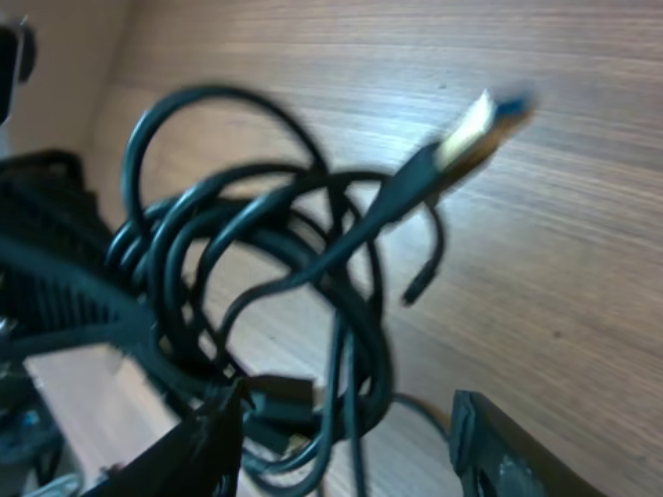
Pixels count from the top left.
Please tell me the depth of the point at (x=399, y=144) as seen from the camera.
The point at (x=399, y=144) sits about 37.2 centimeters away.
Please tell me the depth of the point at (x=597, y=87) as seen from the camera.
The point at (x=597, y=87) sits about 28.0 centimeters away.
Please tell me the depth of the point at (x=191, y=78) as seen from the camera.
The point at (x=191, y=78) sits about 60.1 centimeters away.
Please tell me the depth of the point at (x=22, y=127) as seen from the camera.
The point at (x=22, y=127) sits about 72.9 centimeters away.
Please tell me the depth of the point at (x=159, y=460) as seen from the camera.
The point at (x=159, y=460) sits about 6.4 centimeters away.
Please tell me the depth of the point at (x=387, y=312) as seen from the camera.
The point at (x=387, y=312) sits about 35.5 centimeters away.
